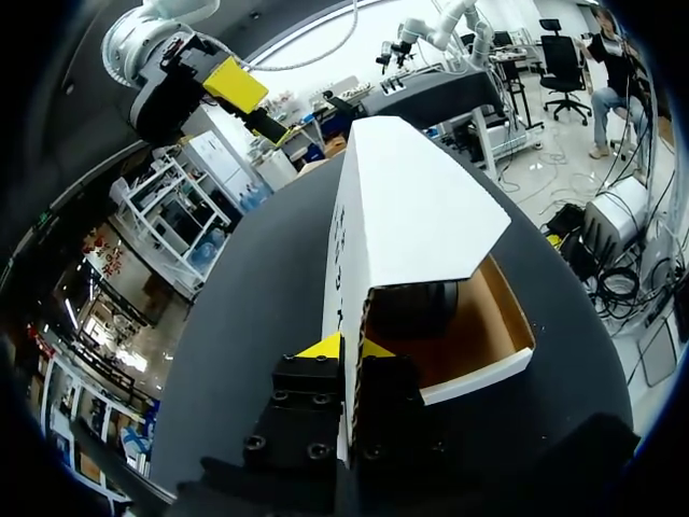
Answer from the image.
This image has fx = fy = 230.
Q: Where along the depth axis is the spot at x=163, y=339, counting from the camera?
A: Looks like 276 centimeters.
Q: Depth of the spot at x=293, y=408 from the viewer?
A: 6 centimeters, roughly.
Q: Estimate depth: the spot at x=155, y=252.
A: It's 251 centimeters away.
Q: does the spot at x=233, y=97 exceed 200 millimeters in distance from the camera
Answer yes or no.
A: No.
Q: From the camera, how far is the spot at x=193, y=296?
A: Looks like 294 centimeters.
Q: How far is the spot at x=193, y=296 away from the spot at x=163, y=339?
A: Roughly 112 centimeters.
